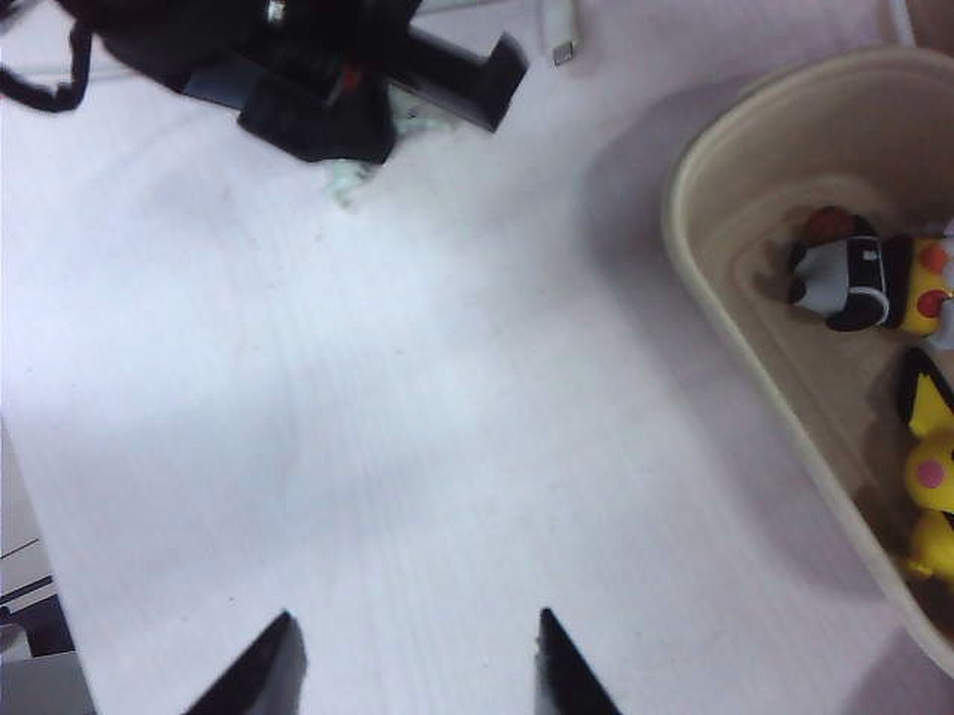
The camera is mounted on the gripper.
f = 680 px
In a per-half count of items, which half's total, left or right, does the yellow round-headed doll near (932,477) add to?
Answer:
right
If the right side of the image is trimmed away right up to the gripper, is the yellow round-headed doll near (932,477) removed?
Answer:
yes
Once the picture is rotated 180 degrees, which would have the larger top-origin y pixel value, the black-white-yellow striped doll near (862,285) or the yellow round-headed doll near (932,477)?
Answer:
the black-white-yellow striped doll
